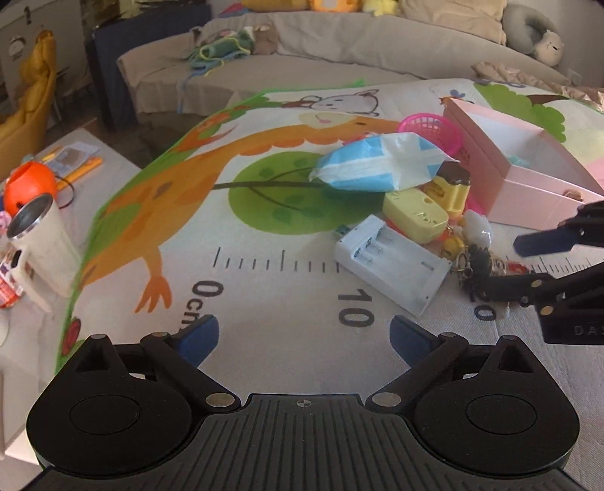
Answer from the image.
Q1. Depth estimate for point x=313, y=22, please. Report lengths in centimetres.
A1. 110.1 cm.

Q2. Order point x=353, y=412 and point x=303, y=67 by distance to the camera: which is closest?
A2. Point x=353, y=412.

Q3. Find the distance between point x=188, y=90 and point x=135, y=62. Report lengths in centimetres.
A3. 80.0 cm.

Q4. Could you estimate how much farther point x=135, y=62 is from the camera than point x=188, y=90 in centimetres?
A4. 23.7 cm.

